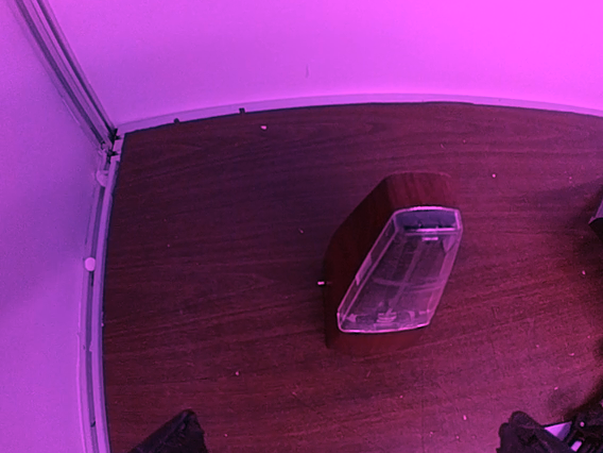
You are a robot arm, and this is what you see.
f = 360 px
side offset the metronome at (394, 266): right 2 cm
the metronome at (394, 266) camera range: 20 cm
